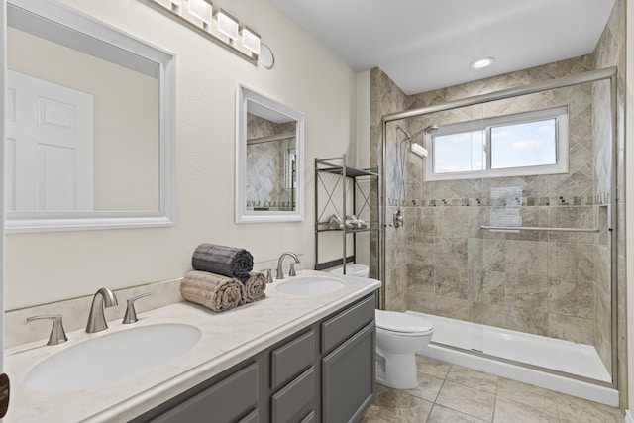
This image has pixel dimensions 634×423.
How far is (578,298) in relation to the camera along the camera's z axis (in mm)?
2455

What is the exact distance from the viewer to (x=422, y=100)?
3.29 m

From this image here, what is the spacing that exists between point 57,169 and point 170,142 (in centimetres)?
41

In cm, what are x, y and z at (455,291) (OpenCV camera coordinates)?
(136, 79, 292)

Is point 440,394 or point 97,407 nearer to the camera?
point 97,407

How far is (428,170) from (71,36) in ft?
9.03

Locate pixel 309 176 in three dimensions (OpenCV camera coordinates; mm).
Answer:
(-54, -254, 2174)

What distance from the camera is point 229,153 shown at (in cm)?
158

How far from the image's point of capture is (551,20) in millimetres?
2053

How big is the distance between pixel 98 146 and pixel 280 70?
121 centimetres

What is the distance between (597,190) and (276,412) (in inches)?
107

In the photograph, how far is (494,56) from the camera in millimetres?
2527

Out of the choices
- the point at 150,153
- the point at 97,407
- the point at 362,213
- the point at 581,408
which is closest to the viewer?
the point at 97,407

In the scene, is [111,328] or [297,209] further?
[297,209]

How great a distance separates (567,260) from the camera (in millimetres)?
2494

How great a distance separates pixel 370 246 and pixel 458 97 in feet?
5.94

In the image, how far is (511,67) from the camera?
271cm

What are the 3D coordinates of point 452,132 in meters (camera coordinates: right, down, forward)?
(1.26, -0.74, 2.76)

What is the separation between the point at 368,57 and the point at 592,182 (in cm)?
205

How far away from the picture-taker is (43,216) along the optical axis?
974 mm

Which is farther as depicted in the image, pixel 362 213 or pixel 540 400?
pixel 362 213

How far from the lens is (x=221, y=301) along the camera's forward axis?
120 centimetres

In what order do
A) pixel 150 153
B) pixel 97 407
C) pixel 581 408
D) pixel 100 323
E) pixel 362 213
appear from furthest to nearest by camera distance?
pixel 362 213
pixel 581 408
pixel 150 153
pixel 100 323
pixel 97 407
